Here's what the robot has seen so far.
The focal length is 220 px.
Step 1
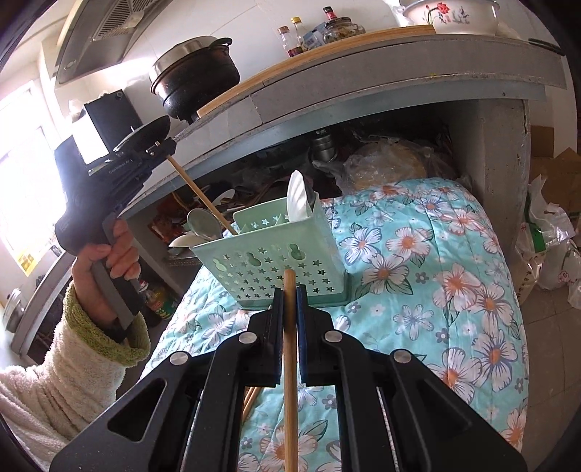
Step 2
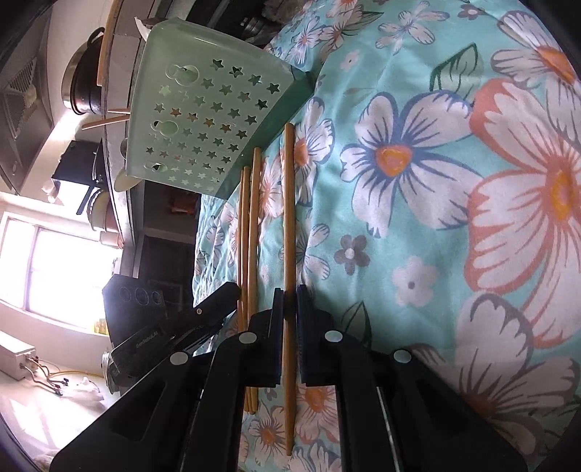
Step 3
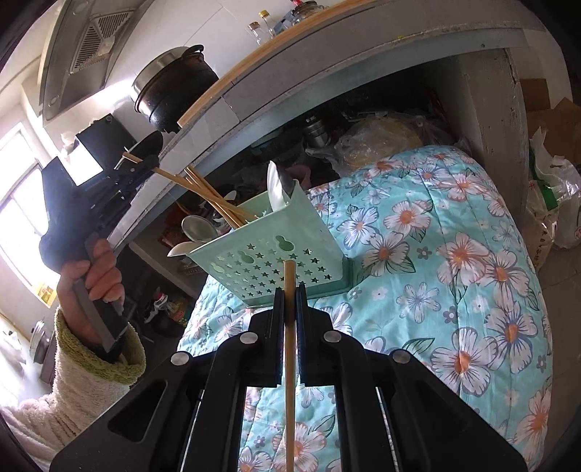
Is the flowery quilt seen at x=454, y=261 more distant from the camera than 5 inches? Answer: Yes
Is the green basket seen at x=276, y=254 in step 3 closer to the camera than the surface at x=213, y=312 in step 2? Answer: No
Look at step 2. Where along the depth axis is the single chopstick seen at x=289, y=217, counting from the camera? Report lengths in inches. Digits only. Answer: 5
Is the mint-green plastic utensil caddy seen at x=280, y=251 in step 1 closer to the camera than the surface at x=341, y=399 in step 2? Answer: No
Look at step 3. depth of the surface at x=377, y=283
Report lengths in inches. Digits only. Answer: 9
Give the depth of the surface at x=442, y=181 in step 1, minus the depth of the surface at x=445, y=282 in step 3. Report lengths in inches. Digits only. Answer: 7
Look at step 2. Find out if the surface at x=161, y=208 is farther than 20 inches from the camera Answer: Yes
